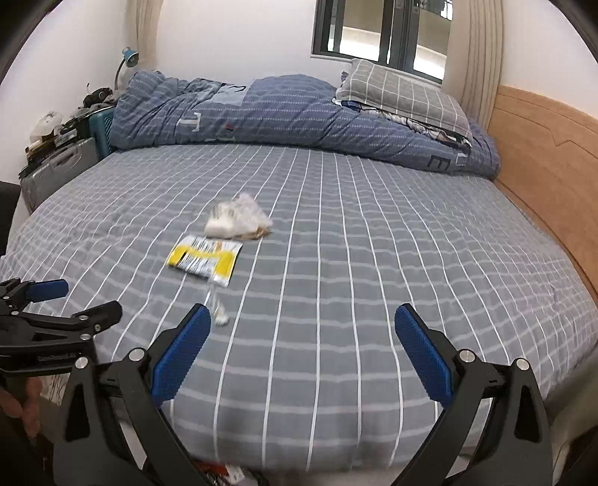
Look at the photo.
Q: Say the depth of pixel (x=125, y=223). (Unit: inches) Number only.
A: 15
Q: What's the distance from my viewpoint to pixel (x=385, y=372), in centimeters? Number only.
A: 22
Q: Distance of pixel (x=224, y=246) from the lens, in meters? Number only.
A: 0.35
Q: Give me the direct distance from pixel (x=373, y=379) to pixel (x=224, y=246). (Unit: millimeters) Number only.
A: 285
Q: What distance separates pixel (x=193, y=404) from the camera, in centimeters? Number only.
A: 17
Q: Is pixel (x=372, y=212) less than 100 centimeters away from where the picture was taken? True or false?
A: true
